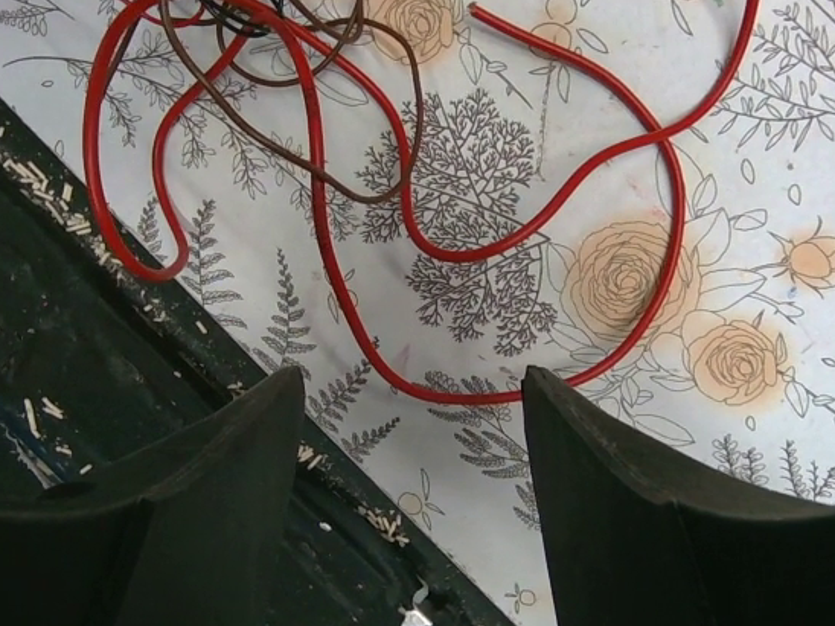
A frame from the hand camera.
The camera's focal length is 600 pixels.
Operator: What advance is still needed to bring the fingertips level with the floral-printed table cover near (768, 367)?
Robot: 2.4 centimetres
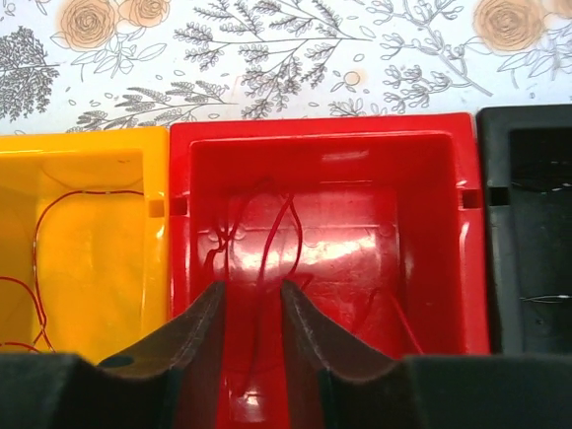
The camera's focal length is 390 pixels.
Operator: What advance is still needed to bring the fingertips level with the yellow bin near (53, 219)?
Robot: 8.1 centimetres
